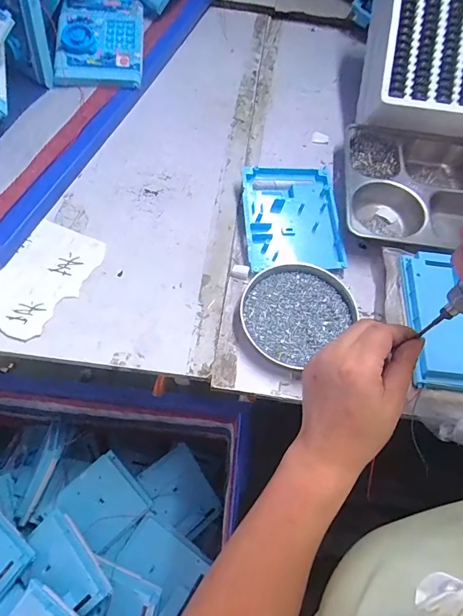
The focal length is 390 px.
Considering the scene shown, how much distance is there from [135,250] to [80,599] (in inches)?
22.14

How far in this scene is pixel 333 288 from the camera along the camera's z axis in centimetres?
48.6

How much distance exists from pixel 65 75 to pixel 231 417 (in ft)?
2.005

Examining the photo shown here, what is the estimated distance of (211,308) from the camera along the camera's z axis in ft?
1.543

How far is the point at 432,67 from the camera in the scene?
529 mm

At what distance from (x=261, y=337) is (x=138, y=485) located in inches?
18.90

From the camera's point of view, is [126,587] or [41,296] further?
[126,587]

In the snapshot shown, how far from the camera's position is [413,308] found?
1.438 feet

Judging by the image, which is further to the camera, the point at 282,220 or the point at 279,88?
the point at 279,88

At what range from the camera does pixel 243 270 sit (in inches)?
19.76

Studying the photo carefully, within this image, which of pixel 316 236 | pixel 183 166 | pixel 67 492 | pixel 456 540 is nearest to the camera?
pixel 456 540

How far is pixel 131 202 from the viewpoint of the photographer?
0.545 m

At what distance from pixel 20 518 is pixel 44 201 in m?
0.602

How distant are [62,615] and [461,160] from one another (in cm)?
93.2

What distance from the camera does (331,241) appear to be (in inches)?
20.54

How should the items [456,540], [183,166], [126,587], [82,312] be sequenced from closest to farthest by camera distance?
[456,540] → [82,312] → [183,166] → [126,587]

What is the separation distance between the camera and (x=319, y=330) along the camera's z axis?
0.464m

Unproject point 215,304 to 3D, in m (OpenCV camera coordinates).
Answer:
(-0.019, -0.004, 0.471)

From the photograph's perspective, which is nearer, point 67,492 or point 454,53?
point 454,53

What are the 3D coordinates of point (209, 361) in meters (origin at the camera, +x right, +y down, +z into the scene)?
(-0.024, 0.059, 0.438)

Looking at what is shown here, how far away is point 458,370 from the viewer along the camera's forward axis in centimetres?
39.3

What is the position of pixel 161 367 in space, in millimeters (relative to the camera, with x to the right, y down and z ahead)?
(-77, 66, 434)

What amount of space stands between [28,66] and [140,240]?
1.138 feet
